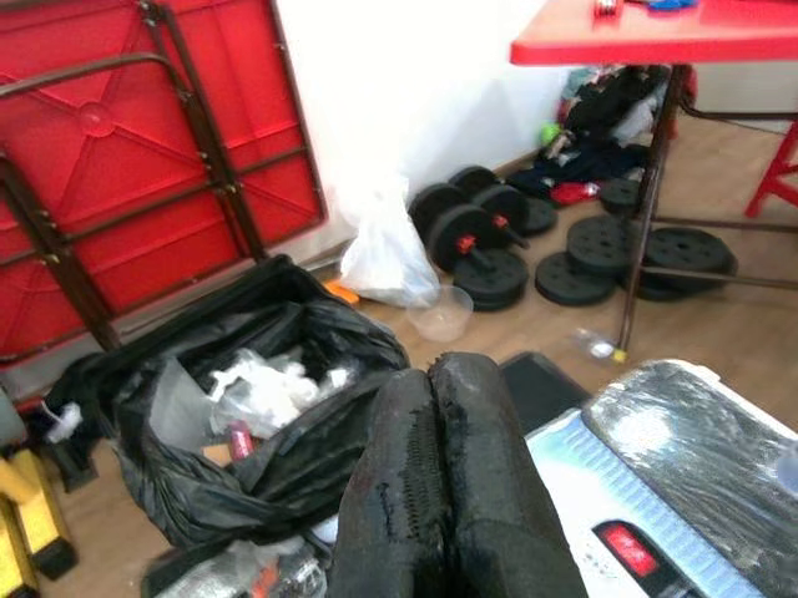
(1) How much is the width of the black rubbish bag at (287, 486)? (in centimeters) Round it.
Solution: 50 centimeters.
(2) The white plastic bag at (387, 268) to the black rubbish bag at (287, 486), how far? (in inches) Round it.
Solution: 26 inches.
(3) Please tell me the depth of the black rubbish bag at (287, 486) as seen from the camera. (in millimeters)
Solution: 815 millimeters.
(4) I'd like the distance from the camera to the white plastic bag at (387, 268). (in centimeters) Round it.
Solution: 134 centimeters.
